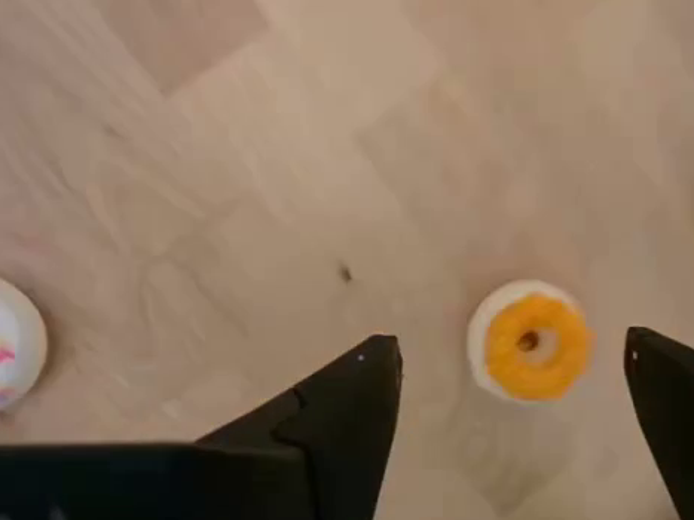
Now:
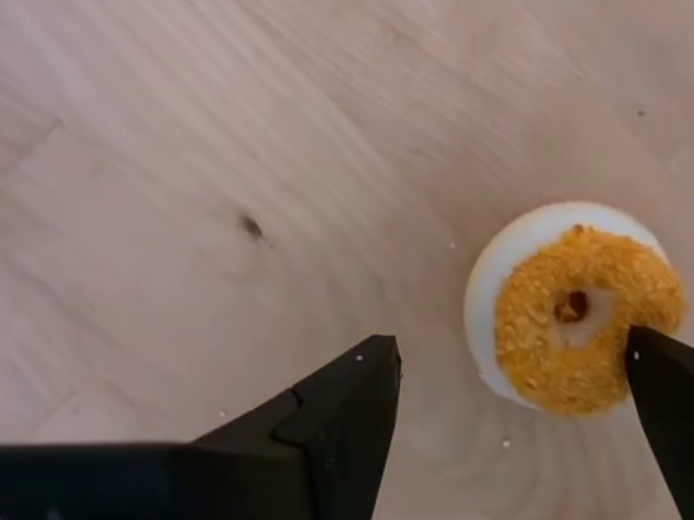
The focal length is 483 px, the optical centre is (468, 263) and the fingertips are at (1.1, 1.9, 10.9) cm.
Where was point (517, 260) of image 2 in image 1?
[503, 309]
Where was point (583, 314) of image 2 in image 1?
[534, 345]
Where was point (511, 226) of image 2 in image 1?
[499, 289]
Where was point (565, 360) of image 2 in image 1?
[524, 370]
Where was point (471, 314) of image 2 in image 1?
[471, 337]
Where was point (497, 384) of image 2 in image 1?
[482, 379]
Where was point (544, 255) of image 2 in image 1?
[518, 308]
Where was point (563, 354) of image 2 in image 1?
[523, 366]
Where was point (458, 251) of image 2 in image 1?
[466, 302]
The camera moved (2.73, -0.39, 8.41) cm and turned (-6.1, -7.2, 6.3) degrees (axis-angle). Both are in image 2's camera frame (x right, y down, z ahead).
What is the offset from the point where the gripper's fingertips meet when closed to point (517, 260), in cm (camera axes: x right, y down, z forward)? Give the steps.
In image 1: (503, 309)
Lens distortion: small
Without the rotation = (503, 309) rotated by (6.1, 7.2, -6.3) degrees = (567, 250)
Shift in x = 567 − 517 = 50 px
Pixels from centre = 567 − 468 = 99 px
Depth = (focal length × move right − pixels from centre × move ahead) / shift = (483 × 2.73 − 99 × 8.41) / 50 = (1318.59 − 832.59) / 50 = 486 / 50 = 9.7 cm
Right of the camera = (x − centre x) × depth / focal length = (517 − 468) × 9.7 / 483 = 1.0 cm
Down from the camera = (y − centre y) × depth / focal length = (260 − 263) × 9.7 / 483 = -0.1 cm
Offset = (right, down, depth) − fingertips = (1.0, -0.1, 9.7) − (1.1, 1.9, 10.9) = (-0.1, -2.0, -1.2) cm
Between the fingers? no
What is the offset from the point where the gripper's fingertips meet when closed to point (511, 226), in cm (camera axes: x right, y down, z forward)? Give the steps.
In image 1: (499, 289)
Lens distortion: small
Without the rotation = (499, 289) rotated by (6.1, 7.2, -6.3) degrees = (561, 231)
Shift in x = 561 − 511 = 50 px
Pixels from centre = 561 − 468 = 93 px
Depth = (focal length × move right − pixels from centre × move ahead) / shift = (483 × 2.73 − 93 × 8.41) / 50 = (1318.59 − 782.13) / 50 = 536.46 / 50 = 10.7 cm
Right of the camera = (x − centre x) × depth / focal length = (511 − 468) × 10.7 / 483 = 1.0 cm
Down from the camera = (y − centre y) × depth / focal length = (226 − 263) × 10.7 / 483 = -0.8 cm
Offset = (right, down, depth) − fingertips = (1.0, -0.8, 10.7) − (1.1, 1.9, 10.9) = (-0.1, -2.7, -0.2) cm
Between the fingers? no
